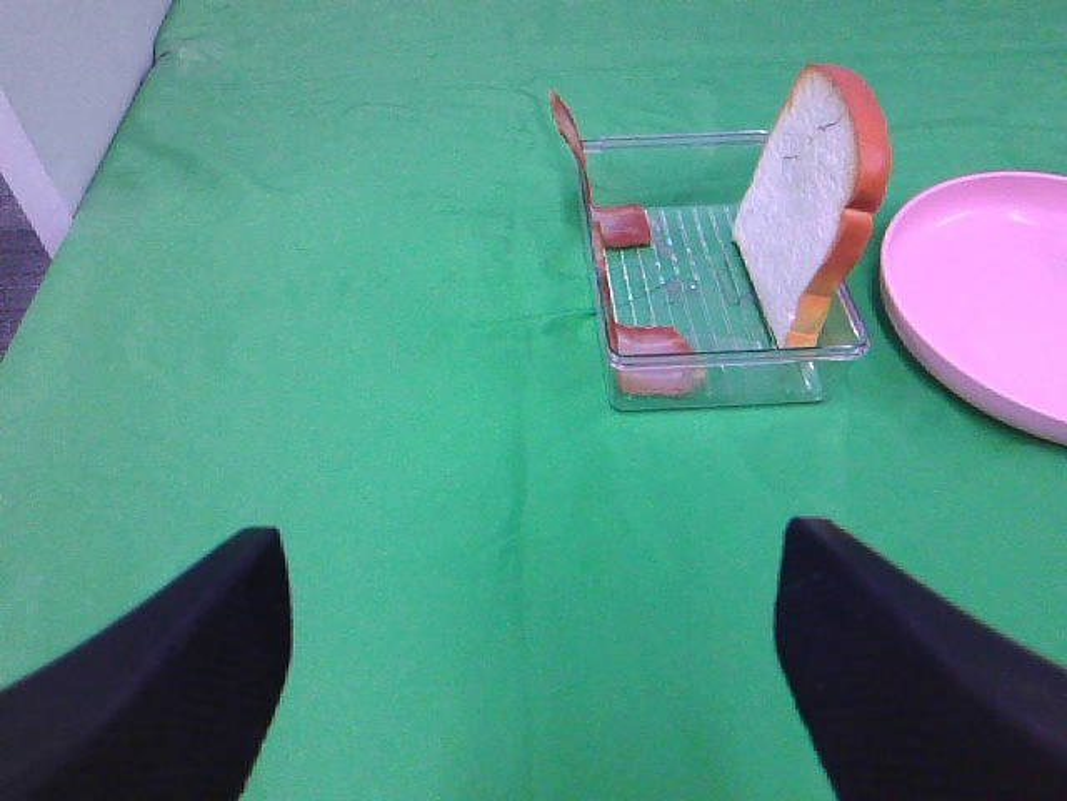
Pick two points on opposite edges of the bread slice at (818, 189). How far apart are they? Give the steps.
Real span: about 13.7 cm
Opposite edges: (765, 316), (864, 81)
Span in the image = sqrt((864 - 765)^2 + (316 - 81)^2) = 255 px
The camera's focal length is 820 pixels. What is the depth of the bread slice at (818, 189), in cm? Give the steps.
Distance from the camera = focal length * real span / span in the image = 820 * 13.7 / 255 = 44.1 cm
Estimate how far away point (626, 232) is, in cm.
53.5
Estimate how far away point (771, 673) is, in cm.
35.5
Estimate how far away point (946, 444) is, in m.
0.43
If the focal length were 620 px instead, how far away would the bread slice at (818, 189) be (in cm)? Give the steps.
Distance from the camera = focal length * real span / span in the image = 620 * 13.7 / 255 = 33.3 cm
